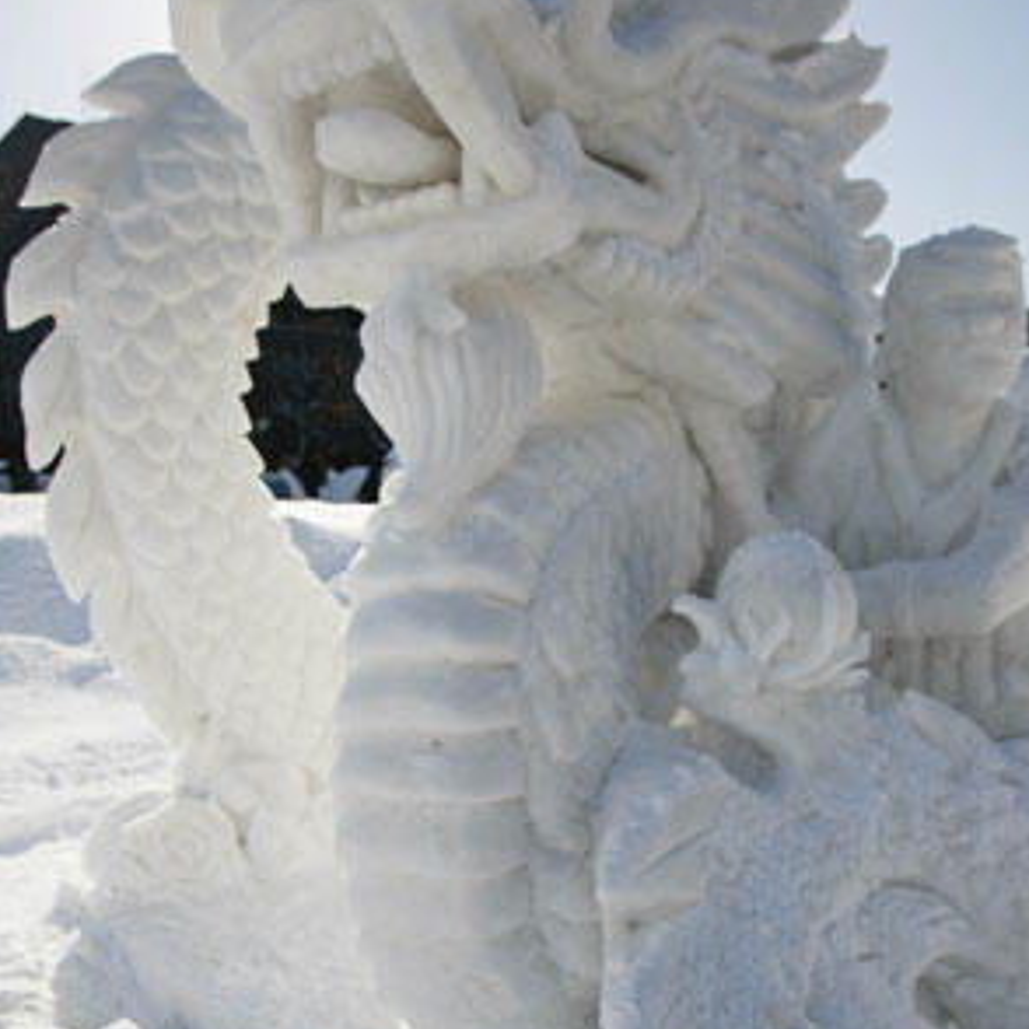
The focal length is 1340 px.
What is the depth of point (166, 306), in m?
2.556
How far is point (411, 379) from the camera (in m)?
1.757
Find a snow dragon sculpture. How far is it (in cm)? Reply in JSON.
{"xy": [558, 544], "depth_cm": 186.0}
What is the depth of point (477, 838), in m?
1.779
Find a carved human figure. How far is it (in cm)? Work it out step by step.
Position in the image: (957, 495)
Edges: (925, 239), (992, 733)
Apparent size = sqrt((992 - 925)**2 + (733 - 239)**2) = 499 px
Actual size ~ 82.2 cm
Distance from the camera = focal length * actual size / apparent size = 1340 * 82.2 / 499 = 220.7 cm
